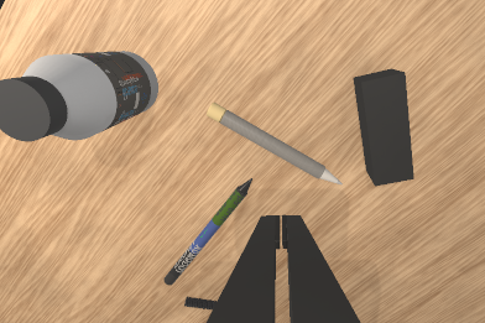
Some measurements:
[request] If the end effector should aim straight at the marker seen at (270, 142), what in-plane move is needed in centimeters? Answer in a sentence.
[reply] The move is 0.7 cm to the left and 0.5 cm up.
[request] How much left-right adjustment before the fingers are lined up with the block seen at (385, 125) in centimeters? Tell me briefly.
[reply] Best guess: 7.4 cm to the right.
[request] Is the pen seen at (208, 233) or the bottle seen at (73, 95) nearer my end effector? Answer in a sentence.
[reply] The bottle is nearer.
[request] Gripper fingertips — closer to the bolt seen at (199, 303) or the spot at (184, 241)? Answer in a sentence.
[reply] Closest is the spot at (184, 241).
